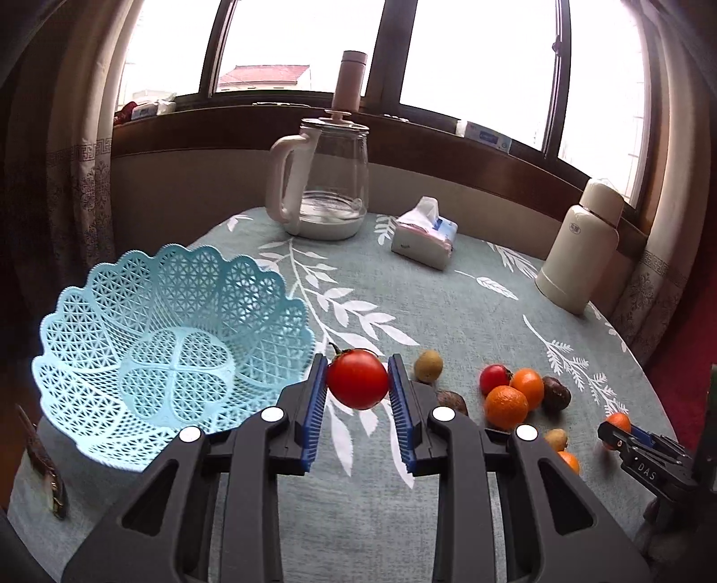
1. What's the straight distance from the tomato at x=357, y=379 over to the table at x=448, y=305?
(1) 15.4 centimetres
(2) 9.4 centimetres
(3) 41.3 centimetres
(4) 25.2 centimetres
(4) 25.2 centimetres
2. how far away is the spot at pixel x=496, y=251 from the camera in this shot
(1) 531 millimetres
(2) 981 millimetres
(1) 531 millimetres
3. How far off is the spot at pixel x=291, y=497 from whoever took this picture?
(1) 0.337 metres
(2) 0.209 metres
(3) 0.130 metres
(3) 0.130 metres
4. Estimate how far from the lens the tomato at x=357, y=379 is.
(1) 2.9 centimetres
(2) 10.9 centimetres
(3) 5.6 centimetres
(2) 10.9 centimetres
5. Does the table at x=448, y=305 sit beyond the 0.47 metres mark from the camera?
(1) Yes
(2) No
(2) No
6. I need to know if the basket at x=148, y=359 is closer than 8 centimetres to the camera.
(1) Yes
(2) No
(2) No
